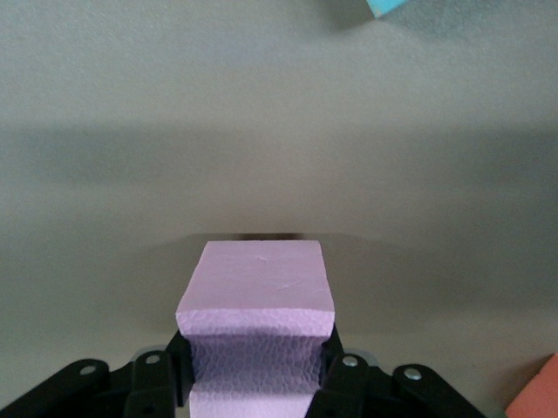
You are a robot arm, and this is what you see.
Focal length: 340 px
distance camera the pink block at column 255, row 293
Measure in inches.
5.2 inches

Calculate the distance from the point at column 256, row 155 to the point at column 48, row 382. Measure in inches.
5.1 inches

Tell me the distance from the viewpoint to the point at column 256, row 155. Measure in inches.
7.2 inches

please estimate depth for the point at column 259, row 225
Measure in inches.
7.7 inches

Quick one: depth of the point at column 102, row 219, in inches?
7.7 inches

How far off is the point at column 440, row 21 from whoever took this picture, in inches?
6.3 inches

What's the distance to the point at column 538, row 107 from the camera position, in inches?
6.8 inches

